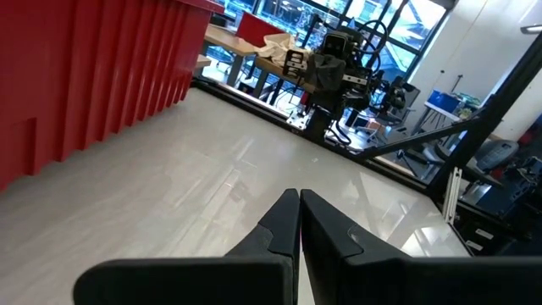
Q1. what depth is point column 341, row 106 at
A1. 690 millimetres

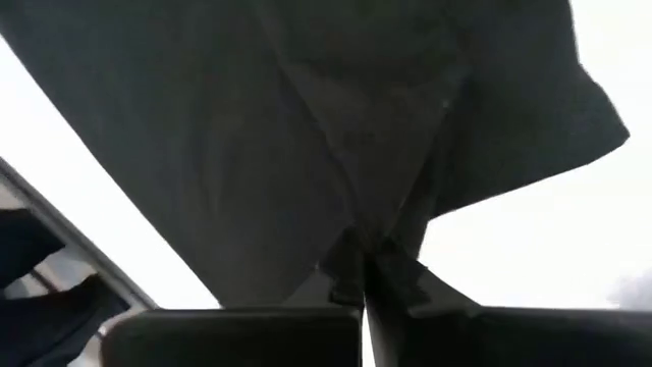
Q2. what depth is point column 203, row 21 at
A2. 129 millimetres

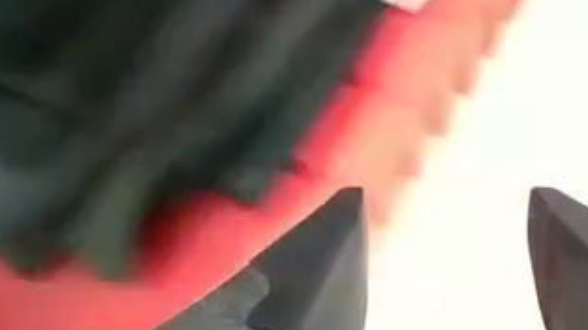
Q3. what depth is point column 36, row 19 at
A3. 256 millimetres

